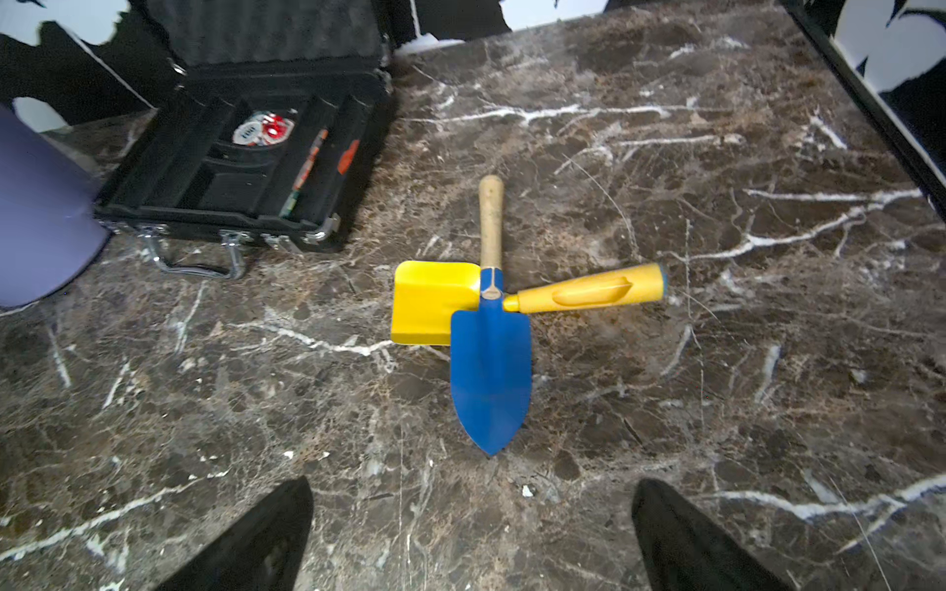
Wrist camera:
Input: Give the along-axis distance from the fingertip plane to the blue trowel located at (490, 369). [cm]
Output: 13.3 centimetres
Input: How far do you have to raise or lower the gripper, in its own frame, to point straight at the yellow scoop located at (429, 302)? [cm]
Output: down 3.0 centimetres
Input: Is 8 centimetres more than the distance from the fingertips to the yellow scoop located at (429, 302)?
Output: no
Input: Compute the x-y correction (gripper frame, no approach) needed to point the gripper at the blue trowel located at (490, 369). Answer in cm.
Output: right 1.4 centimetres, down 5.9 centimetres
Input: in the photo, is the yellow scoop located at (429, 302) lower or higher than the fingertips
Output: higher
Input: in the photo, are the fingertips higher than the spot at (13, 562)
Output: yes
